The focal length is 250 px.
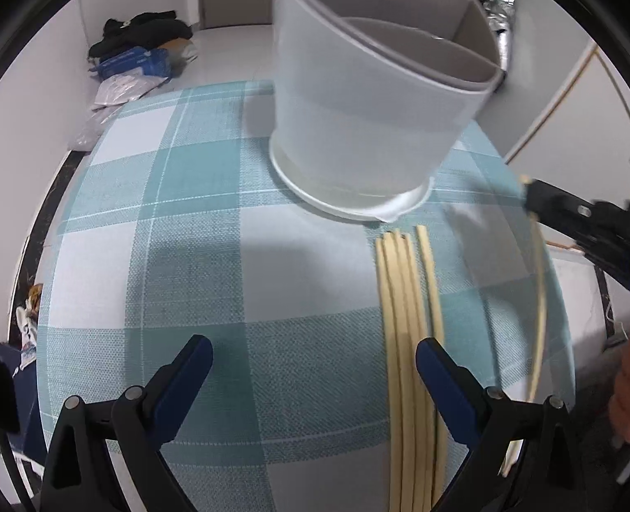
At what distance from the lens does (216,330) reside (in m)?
0.12

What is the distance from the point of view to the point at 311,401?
0.11 m

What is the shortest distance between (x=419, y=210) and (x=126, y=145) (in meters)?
0.25

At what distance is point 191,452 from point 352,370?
94mm

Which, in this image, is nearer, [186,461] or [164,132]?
[186,461]

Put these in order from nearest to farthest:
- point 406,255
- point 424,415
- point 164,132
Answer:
point 424,415, point 406,255, point 164,132

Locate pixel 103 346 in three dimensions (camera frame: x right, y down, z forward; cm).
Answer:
(-11.9, 4.9, 9.8)

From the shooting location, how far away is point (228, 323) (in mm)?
118

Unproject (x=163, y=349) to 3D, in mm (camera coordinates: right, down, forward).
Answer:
(-77, 46, 106)

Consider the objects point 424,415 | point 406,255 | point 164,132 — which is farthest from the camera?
point 164,132

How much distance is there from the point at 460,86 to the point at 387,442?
163 millimetres

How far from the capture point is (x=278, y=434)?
97 mm

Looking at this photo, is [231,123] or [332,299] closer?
[332,299]

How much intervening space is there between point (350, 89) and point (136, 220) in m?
0.15

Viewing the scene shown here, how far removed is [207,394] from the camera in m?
0.10

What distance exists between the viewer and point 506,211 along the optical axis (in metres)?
0.19

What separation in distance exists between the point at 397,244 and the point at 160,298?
0.459ft

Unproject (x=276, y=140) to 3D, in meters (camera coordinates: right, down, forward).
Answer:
(-0.024, -0.074, 0.150)

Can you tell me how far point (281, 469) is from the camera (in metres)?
0.09

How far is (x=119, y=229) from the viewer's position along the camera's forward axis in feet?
0.43

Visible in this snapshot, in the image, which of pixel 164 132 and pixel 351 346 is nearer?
pixel 351 346

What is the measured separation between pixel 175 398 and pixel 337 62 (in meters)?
0.13

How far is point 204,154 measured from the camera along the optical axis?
16.6 centimetres
